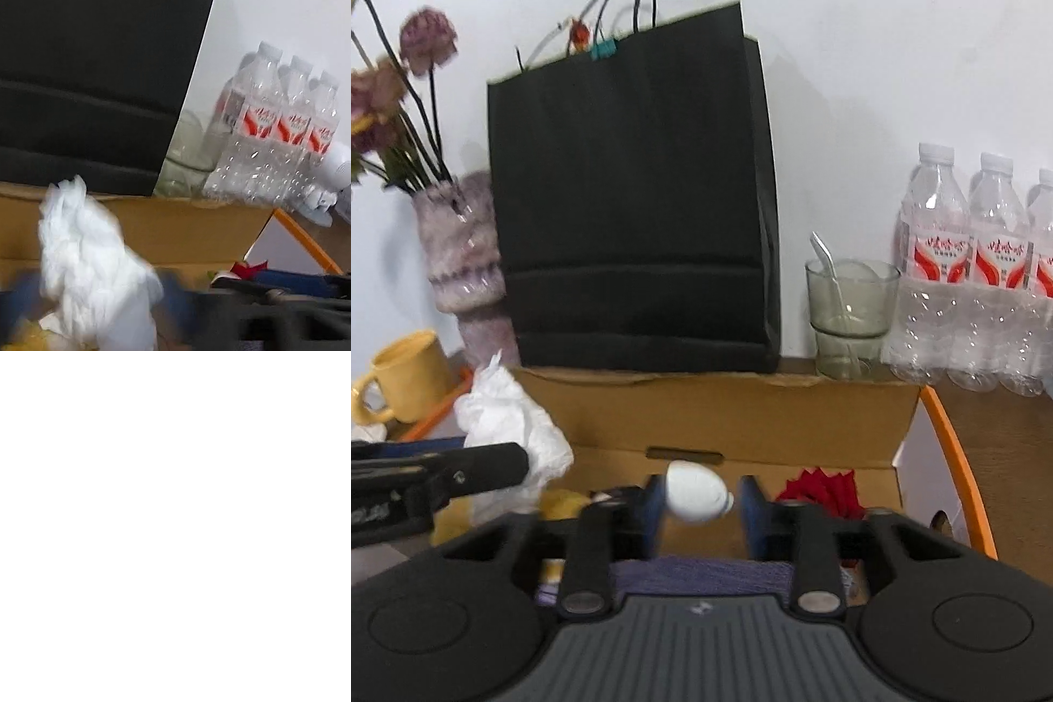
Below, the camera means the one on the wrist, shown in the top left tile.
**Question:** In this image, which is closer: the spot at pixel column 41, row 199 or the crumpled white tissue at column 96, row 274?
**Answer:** the crumpled white tissue at column 96, row 274

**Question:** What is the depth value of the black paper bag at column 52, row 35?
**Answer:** roughly 27.4 cm

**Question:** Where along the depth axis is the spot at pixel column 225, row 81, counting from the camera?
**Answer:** roughly 48.4 cm

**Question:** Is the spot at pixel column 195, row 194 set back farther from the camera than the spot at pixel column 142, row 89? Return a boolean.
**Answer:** true

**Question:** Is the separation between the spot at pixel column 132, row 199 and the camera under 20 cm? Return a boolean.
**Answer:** false

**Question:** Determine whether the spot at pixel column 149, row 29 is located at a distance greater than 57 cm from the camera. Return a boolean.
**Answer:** false

